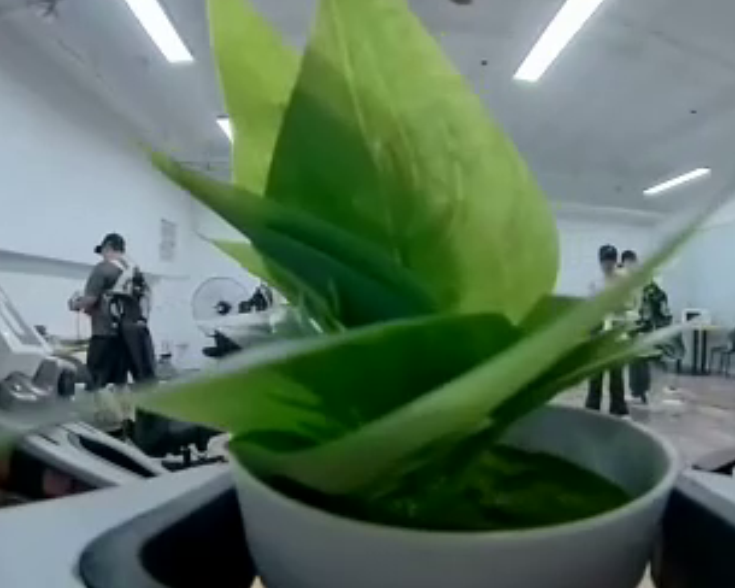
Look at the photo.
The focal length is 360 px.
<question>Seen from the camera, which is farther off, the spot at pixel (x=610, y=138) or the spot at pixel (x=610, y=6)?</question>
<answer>the spot at pixel (x=610, y=138)</answer>
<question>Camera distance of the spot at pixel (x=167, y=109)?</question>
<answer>about 4.18 m</answer>
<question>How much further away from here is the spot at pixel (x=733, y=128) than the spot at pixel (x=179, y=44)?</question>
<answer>about 0.81 m</answer>
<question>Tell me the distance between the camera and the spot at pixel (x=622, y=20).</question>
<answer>about 2.21 m</answer>
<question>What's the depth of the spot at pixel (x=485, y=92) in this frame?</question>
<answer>about 3.77 m</answer>
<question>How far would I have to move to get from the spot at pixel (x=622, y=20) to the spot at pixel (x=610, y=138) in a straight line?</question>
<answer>about 2.42 m</answer>
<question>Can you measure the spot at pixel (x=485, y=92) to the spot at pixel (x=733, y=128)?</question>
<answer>about 3.59 m</answer>
